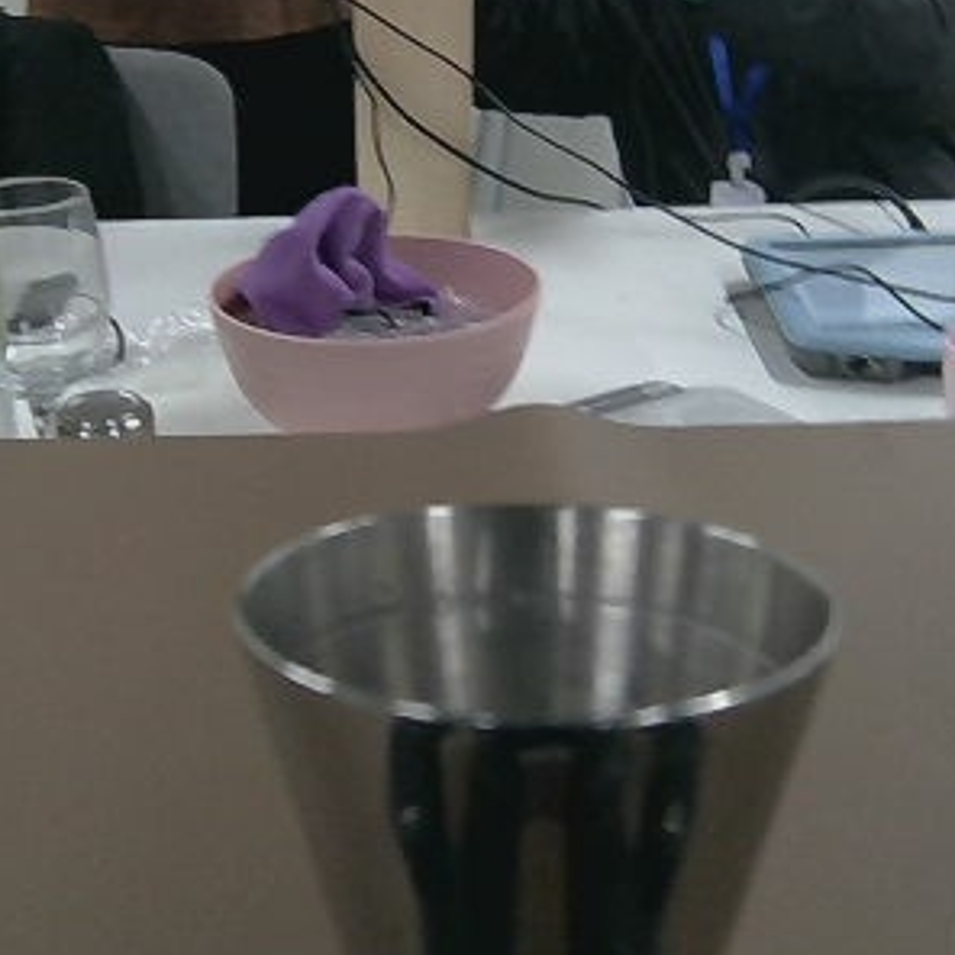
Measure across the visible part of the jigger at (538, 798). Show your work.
Real size ≈ 7.0 cm
Opposite edges: (295, 798), (775, 798)
Apparent size = 775 − 295 = 480 px
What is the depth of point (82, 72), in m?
1.41
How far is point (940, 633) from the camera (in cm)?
50.8
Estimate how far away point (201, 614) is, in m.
0.53
